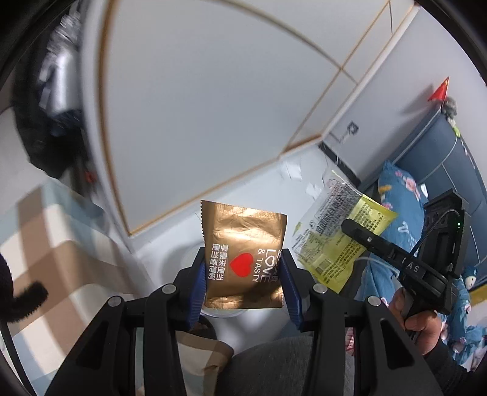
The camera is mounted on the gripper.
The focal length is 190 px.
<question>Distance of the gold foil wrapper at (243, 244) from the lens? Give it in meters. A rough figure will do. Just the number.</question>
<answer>0.10</answer>
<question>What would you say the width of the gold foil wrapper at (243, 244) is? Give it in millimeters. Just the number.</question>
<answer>43</answer>
